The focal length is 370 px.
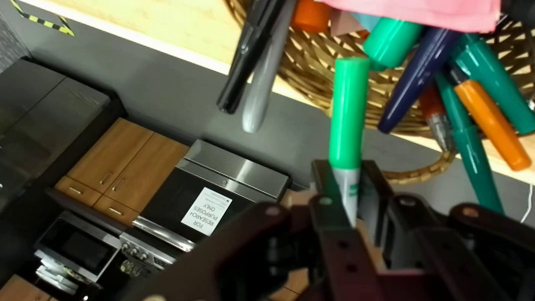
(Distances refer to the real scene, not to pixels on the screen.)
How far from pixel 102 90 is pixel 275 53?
2.934 metres

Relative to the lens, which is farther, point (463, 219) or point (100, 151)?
point (100, 151)

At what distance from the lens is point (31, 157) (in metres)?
2.414

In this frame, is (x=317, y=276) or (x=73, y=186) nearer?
(x=317, y=276)

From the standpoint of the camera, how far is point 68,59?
2.684 metres

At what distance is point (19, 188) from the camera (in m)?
2.285

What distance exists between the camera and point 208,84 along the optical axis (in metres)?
2.118

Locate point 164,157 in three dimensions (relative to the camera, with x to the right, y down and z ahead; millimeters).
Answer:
(-729, 54, 2620)

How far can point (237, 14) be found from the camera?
0.178 m

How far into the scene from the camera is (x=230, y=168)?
99.02 inches

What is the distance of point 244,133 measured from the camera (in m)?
2.356

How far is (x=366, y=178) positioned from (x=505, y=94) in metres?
0.061

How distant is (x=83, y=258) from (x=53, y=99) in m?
1.166

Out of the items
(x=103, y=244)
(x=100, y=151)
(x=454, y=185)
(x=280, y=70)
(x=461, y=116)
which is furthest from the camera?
(x=100, y=151)

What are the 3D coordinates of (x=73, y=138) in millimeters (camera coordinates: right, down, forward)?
(-1302, -80, 2513)

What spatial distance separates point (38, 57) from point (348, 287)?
3.386 meters

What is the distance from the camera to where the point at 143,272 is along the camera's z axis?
8.608 ft

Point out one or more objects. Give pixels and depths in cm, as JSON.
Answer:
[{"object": "green-capped marker", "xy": [348, 115], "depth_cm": 14.4}]
